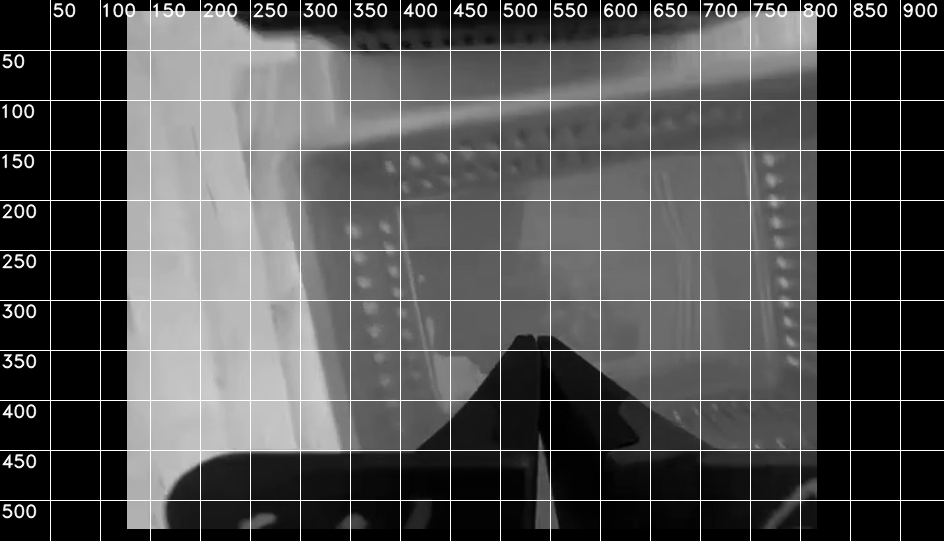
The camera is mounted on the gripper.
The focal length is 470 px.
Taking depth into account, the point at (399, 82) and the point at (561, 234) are 14.8 centimetres apart.
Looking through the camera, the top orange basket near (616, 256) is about 29.6 centimetres away.
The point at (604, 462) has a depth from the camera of 6.3 centimetres.
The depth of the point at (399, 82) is 31.6 centimetres.
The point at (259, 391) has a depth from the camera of 33.1 centimetres.
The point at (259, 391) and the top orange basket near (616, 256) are 25.8 centimetres apart.
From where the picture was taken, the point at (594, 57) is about 31.5 centimetres away.
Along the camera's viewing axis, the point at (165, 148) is 31.9 centimetres out.
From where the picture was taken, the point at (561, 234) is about 29.5 centimetres away.
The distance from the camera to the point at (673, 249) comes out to 29.4 centimetres.
